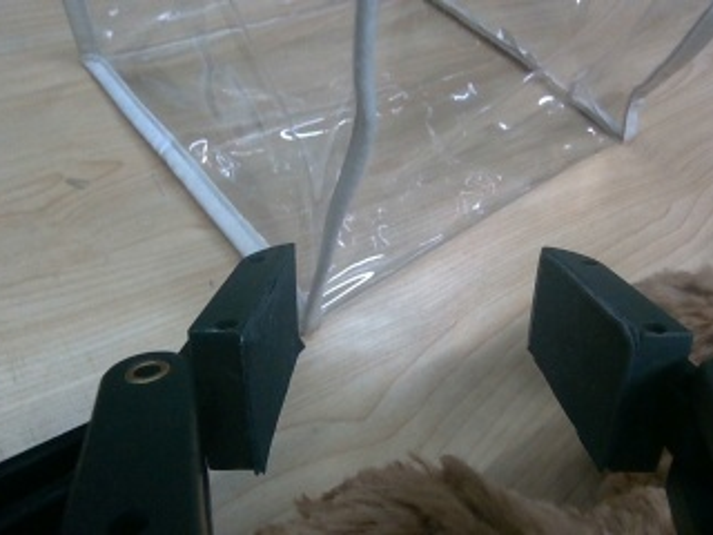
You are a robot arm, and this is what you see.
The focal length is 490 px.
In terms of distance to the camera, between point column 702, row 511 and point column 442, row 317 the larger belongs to point column 442, row 317.
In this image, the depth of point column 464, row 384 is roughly 19.4 cm.
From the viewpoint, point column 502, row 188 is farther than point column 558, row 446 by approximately 7.7 cm.
